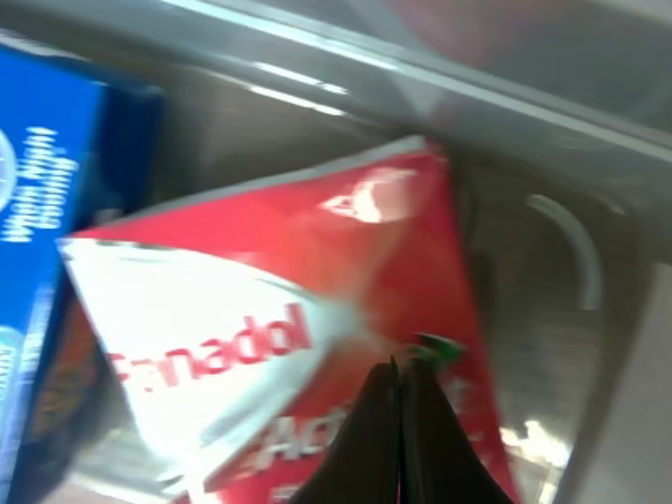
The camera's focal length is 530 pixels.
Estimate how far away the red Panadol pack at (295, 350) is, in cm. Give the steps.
Real span ≈ 6.9 cm
Opposite edges: (123, 386), (475, 313)
Span in pixels = √((475 - 123)² + (386 - 313)²) = 359 px
Depth = focal length × real span / span in pixels = 530 × 6.9 / 359 = 10.2 cm
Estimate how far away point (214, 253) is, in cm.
9.9
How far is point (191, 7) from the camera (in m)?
0.126
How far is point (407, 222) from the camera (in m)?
0.100
